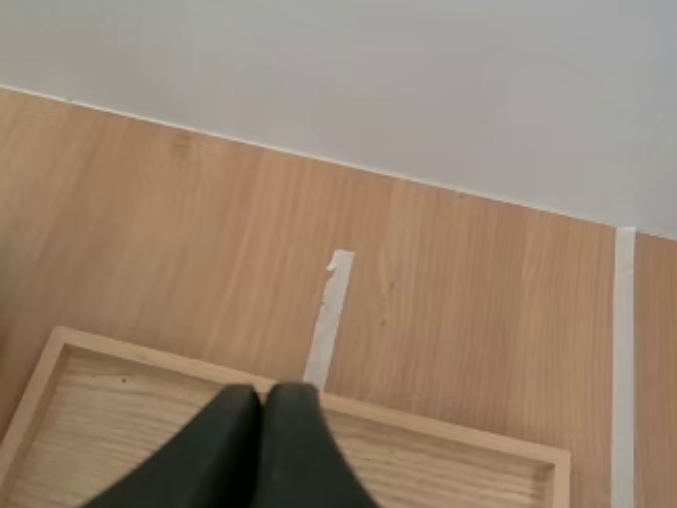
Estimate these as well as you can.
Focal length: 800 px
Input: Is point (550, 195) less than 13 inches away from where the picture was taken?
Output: No.
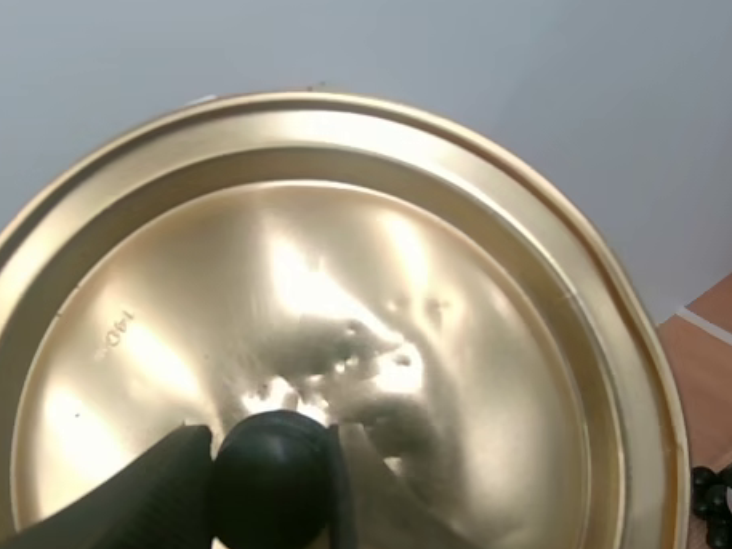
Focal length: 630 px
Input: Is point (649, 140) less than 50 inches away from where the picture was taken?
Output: Yes.
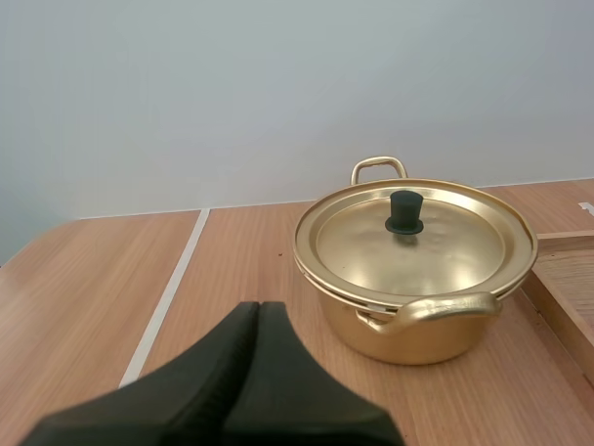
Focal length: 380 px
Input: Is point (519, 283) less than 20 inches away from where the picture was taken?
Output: Yes.
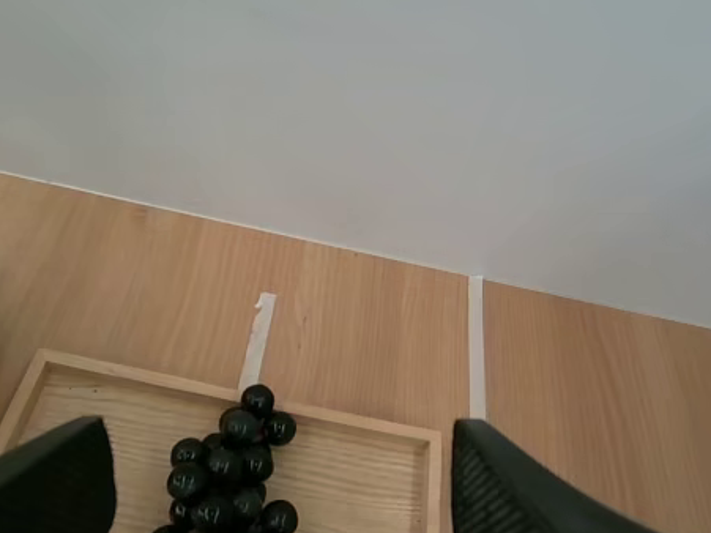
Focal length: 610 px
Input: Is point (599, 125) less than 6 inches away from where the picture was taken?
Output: No.
